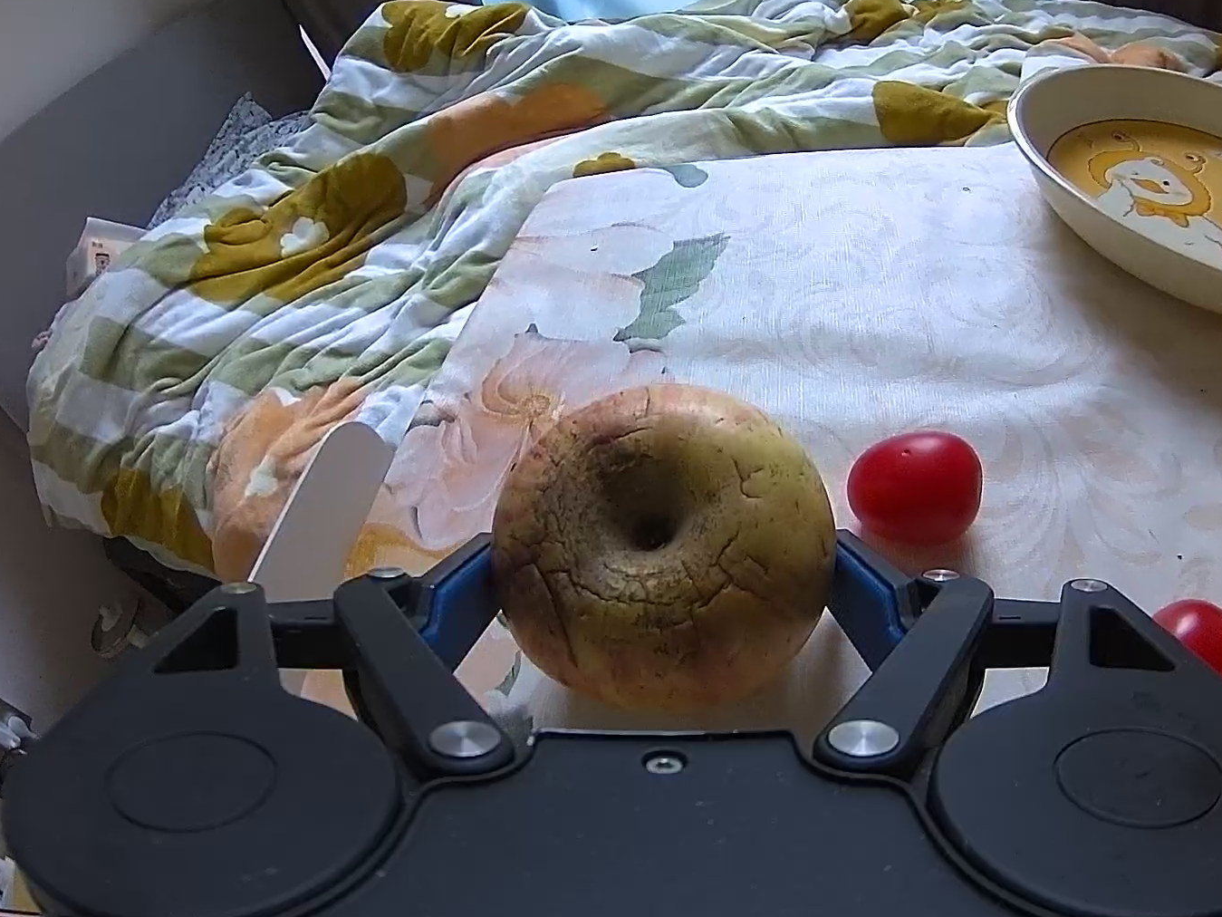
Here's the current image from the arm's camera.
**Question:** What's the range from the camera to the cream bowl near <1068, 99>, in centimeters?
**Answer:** approximately 27.1 centimeters

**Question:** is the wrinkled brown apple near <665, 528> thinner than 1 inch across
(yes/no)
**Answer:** no

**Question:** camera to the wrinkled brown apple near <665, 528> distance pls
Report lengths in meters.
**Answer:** approximately 0.119 meters

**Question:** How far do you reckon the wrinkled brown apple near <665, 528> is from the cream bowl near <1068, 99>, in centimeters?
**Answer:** approximately 30.4 centimeters

